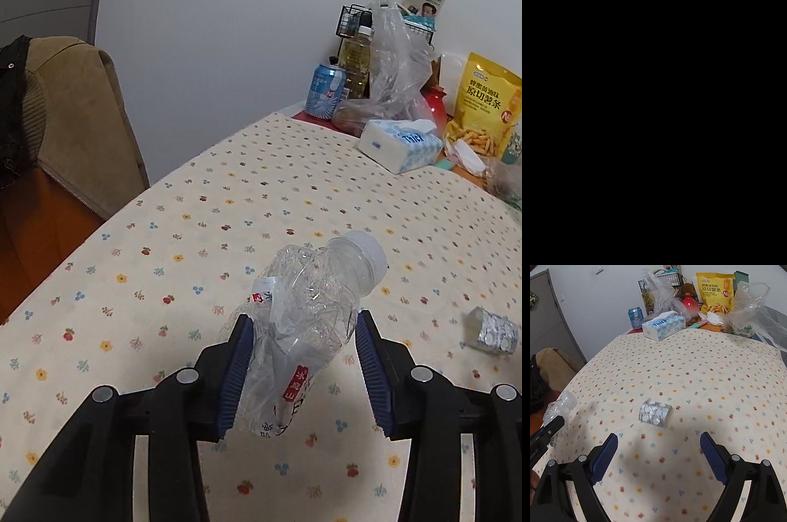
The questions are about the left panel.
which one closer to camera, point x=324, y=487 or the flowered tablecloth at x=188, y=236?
point x=324, y=487
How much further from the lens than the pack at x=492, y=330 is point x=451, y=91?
42.1 cm
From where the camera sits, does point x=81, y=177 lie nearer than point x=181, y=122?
yes
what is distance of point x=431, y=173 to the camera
42.2 cm
